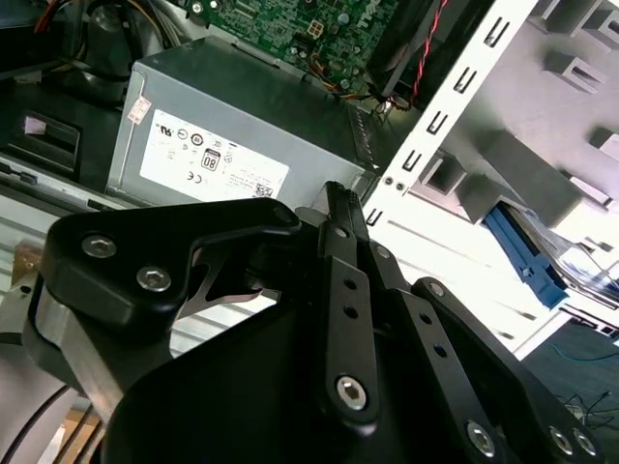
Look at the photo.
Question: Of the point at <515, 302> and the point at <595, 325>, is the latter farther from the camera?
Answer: no

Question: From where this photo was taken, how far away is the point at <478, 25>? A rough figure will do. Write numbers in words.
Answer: sixteen centimetres

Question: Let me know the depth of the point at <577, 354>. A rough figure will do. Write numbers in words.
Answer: one hundred sixty-seven centimetres

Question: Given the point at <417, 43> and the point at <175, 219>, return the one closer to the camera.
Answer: the point at <175, 219>

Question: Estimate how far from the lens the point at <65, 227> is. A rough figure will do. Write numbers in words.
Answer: eight centimetres

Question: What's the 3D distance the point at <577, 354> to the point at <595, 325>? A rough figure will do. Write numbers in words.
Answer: one hundred seventy-seven centimetres

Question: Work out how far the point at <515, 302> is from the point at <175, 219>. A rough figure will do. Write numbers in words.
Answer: forty-eight centimetres

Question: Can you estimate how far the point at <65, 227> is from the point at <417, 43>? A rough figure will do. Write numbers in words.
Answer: seventeen centimetres

